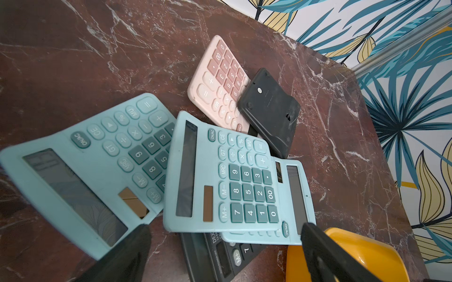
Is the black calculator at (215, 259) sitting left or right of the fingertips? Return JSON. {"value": "left"}
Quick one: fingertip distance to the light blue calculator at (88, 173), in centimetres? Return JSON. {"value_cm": 14.1}
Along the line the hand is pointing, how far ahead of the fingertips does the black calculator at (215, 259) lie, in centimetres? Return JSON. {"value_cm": 4.2}
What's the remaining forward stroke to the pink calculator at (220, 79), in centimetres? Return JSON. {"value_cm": 17.5}
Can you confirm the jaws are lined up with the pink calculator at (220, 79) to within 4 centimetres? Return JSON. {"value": false}
